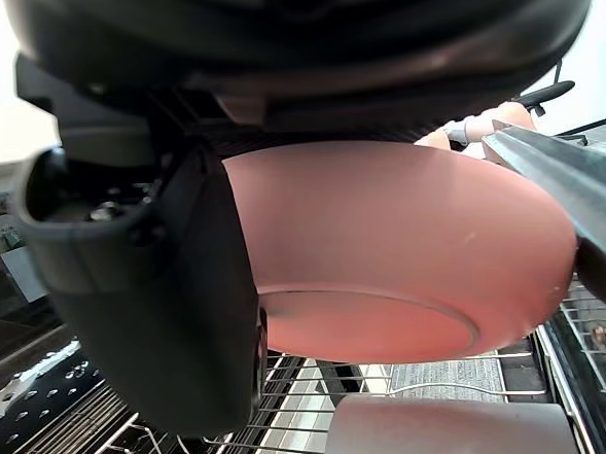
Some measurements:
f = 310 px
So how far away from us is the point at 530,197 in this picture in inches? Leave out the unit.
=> 3.1
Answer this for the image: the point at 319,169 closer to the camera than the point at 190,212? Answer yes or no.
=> No
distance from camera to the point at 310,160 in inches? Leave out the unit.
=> 3.2
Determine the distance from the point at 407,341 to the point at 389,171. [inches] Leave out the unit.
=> 2.9
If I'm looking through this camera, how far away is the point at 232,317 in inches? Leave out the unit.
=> 2.7
